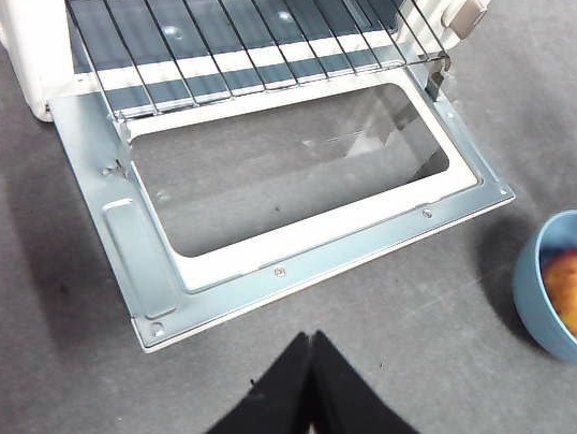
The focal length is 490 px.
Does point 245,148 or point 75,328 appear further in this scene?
point 245,148

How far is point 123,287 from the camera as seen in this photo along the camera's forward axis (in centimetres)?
26.3

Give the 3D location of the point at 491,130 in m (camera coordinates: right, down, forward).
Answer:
(0.203, -0.086, 0.480)

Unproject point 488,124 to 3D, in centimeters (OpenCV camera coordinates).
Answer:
(20.1, -9.3, 48.3)

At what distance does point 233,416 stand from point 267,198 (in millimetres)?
291

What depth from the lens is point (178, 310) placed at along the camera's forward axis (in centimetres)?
26.5

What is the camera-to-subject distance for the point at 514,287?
36.6 centimetres

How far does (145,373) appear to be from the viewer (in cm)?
28.9

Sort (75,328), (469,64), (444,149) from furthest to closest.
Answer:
1. (469,64)
2. (444,149)
3. (75,328)

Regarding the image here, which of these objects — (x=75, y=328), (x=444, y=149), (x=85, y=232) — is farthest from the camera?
(x=444, y=149)

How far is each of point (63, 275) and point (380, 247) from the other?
199 millimetres

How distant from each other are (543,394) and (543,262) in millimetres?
104

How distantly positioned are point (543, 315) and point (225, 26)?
332 millimetres

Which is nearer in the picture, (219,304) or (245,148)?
(219,304)

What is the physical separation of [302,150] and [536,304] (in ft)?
0.69

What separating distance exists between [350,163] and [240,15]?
15.6 cm

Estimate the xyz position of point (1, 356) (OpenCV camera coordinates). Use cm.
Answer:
(-15.7, 7.6, 27.4)

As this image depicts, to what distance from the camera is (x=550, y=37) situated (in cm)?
59.2

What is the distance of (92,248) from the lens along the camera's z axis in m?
0.32

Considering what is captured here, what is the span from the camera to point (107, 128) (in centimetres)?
31.2

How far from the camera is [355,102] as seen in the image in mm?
445

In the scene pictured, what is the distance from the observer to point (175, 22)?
15.63 inches

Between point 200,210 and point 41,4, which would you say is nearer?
point 41,4
